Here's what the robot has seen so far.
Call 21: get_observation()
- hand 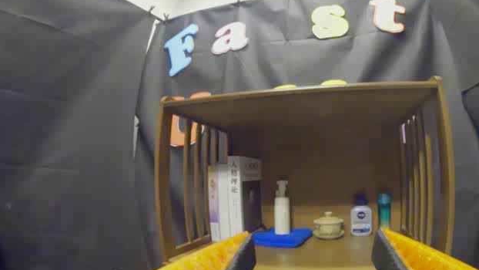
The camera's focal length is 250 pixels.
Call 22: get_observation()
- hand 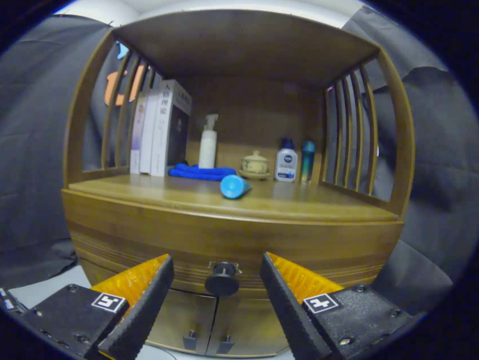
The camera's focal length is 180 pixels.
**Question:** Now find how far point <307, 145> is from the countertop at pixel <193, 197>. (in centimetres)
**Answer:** 40.3cm

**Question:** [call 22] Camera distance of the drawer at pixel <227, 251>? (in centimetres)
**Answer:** 19.2cm

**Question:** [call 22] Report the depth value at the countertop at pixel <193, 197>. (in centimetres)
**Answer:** 23.3cm

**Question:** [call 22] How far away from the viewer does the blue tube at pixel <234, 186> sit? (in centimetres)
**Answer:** 23.7cm

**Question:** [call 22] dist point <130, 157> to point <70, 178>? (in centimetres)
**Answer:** 19.6cm

